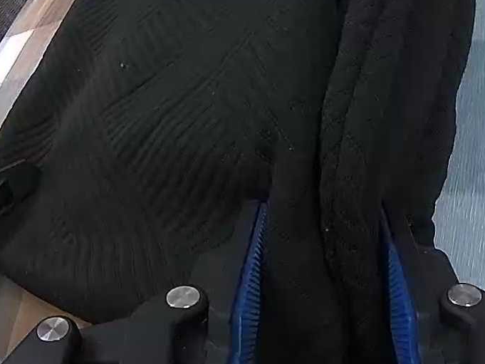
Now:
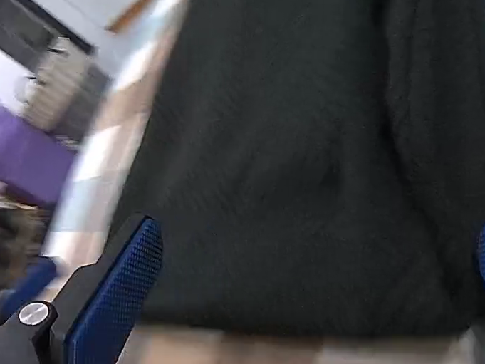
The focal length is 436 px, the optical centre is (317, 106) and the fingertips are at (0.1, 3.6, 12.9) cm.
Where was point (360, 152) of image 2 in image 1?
[280, 154]
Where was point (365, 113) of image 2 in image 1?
[298, 101]
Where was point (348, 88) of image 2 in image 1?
[287, 63]
